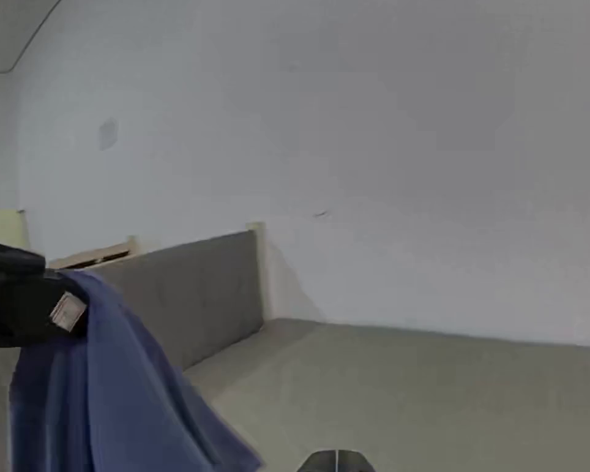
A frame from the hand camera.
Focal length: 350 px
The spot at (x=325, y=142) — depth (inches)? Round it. 46 in or so.
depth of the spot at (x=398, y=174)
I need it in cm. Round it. I'd estimate 104 cm.
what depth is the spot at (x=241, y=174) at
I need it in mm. Approximately 1372 mm.
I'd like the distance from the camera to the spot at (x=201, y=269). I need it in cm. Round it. About 106 cm from the camera.
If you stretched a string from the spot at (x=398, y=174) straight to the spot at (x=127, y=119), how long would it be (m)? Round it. approx 1.53 m
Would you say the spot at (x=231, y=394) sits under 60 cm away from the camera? no
